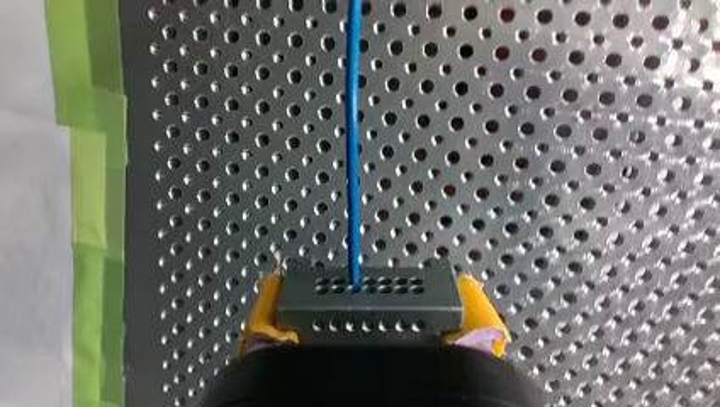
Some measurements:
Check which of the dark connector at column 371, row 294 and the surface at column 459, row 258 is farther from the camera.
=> surface at column 459, row 258
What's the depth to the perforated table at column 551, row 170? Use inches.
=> 12.0
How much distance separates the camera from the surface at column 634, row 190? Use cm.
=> 29.8
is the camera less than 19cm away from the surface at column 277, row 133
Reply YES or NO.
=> NO
